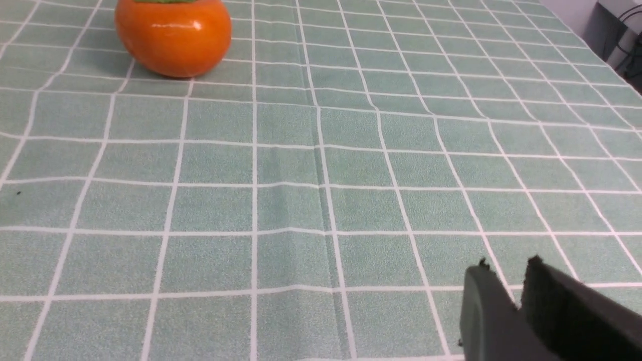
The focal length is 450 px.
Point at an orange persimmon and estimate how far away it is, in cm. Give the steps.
Position in the image: (174, 31)
Endpoints: (120, 39), (230, 39)
Size in pixels = 230 − 120 = 110 px
Actual size ≈ 8.0 cm
Distance = focal length × actual size / size in pixels = 450 × 8.0 / 110 = 32.7 cm
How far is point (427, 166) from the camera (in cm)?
32.8
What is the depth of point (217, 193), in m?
0.281
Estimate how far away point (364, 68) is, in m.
0.415
